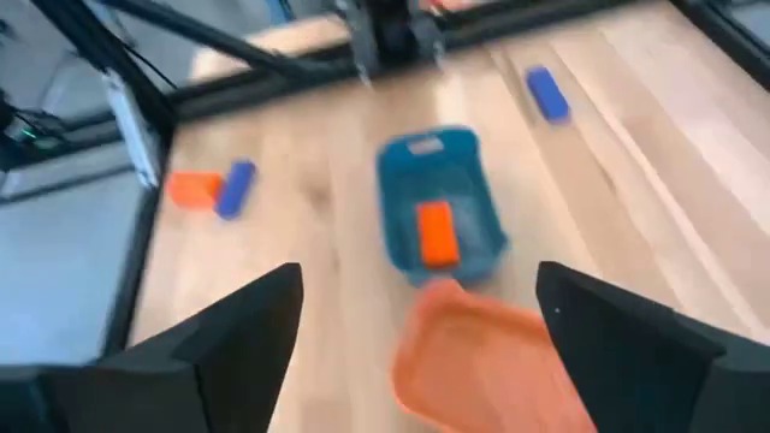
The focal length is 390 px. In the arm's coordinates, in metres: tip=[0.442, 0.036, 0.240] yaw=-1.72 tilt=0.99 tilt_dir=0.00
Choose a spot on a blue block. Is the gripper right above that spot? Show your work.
Blue block: pixel (546, 94)
Going straight down, the gripper lands at: (465, 409)
Error right in the image ≈ 0.132 m
Error up in the image ≈ 0.320 m
Image right, in the arm's axes = (cos(yaw), sin(yaw)) = (cos(-1.72), sin(-1.72)) = (-0.149, -0.989)
Image up, in the arm's axes = (-sin(yaw), cos(yaw)) = (0.989, -0.149)
Move = error right × image right + error up × image up = 0.132 × (-0.149, -0.989) + 0.320 × (0.989, -0.149) = (0.297, -0.178) m
New position = tip + move = (0.442, 0.036) + (0.297, -0.178) = (0.739, -0.142) m
Length of the move = √(0.297² + (-0.178)²) = 0.346 m
Lined up (within 0.02 m)? 0.346 ≥ 0.02, so no
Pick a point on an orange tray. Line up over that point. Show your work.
Orange tray: pixel (483, 383)
Going straight down, the gripper lands at: (465, 409)
Error right in the image ≈ 0.016 m
Error up in the image ≈ 0.019 m
Image right, in the arm's axes = (cos(yaw), sin(yaw)) = (cos(-1.72), sin(-1.72)) = (-0.149, -0.989)
Image up, in the arm's axes = (-sin(yaw), cos(yaw)) = (0.989, -0.149)
Move = error right × image right + error up × image up = 0.016 × (-0.149, -0.989) + 0.019 × (0.989, -0.149) = (0.016, -0.019) m
New position = tip + move = (0.442, 0.036) + (0.016, -0.019) = (0.458, 0.017) m
Length of the move = √(0.016² + (-0.019)²) = 0.025 m
Lined up to begin with (within 0.02 m)? 0.025 ≥ 0.02, so no
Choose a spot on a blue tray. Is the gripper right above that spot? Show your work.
Blue tray: pixel (428, 164)
Going straight down, the gripper lands at: (465, 409)
Error right in the image ≈ -0.010 m
Error up in the image ≈ 0.234 m
Image right, in the arm's axes = (cos(yaw), sin(yaw)) = (cos(-1.72), sin(-1.72)) = (-0.149, -0.989)
Image up, in the arm's axes = (-sin(yaw), cos(yaw)) = (0.989, -0.149)
Move = error right × image right + error up × image up = -0.010 × (-0.149, -0.989) + 0.234 × (0.989, -0.149) = (0.233, -0.025) m
New position = tip + move = (0.442, 0.036) + (0.233, -0.025) = (0.675, 0.011) m
Length of the move = √(0.233² + (-0.025)²) = 0.234 m
Lined up (within 0.02 m)? 0.234 ≥ 0.02, so no
